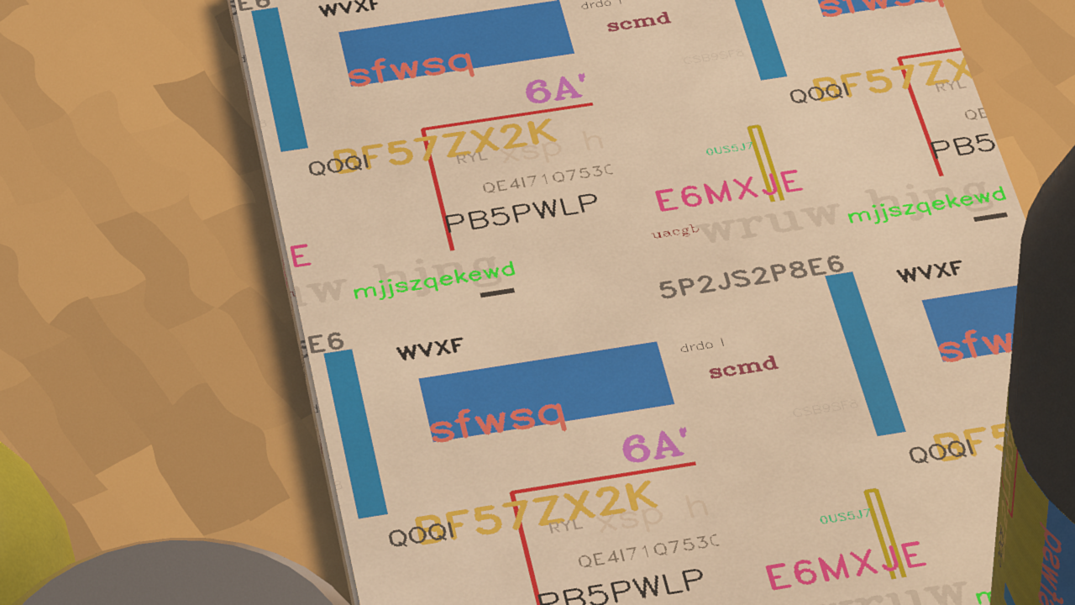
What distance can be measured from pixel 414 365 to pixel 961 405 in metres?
0.119

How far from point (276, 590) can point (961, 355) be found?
0.223m

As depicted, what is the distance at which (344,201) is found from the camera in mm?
964

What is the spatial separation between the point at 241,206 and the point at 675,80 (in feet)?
0.343

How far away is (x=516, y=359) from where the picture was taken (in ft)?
3.048

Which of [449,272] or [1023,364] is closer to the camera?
[1023,364]

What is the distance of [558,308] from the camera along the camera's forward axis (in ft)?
3.081

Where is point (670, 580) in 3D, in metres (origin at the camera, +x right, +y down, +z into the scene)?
(0.028, 0.058, 0.886)

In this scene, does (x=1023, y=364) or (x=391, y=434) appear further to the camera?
(x=391, y=434)

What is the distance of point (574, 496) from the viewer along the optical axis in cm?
90.2

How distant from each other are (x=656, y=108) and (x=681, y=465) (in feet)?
0.357

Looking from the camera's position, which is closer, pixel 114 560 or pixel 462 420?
pixel 114 560

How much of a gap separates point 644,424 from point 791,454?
3.2cm

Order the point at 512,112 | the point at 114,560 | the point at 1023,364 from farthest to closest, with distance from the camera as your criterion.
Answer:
1. the point at 512,112
2. the point at 114,560
3. the point at 1023,364

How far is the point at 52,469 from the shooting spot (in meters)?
0.923

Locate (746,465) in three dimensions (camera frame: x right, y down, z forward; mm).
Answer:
(44, 35, 907)

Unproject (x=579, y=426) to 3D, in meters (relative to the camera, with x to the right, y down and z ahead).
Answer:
(0.009, 0.027, 0.915)

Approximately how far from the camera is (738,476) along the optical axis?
2.968 ft

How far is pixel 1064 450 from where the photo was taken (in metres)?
0.701

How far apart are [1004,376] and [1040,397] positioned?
221 millimetres

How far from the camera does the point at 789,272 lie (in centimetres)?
94.5

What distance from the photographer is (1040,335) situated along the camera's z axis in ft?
2.275

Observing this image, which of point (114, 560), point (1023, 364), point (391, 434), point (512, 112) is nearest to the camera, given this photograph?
point (1023, 364)
